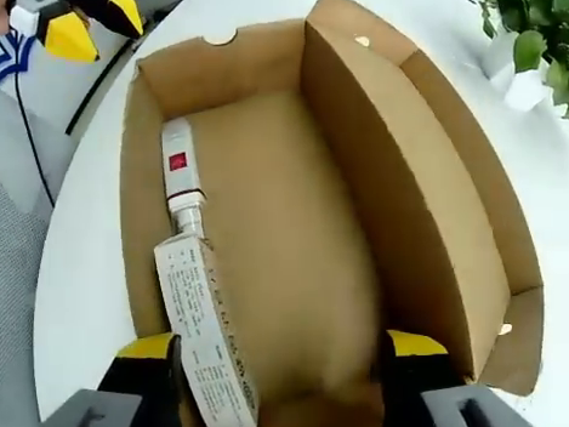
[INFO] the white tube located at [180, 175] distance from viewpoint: 7.3 in
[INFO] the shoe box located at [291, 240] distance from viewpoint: 7.8 in
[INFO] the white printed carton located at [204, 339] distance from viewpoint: 4.5 in
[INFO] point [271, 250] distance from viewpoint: 7.6 in
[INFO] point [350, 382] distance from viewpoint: 6.2 in
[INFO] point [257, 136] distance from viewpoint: 9.1 in
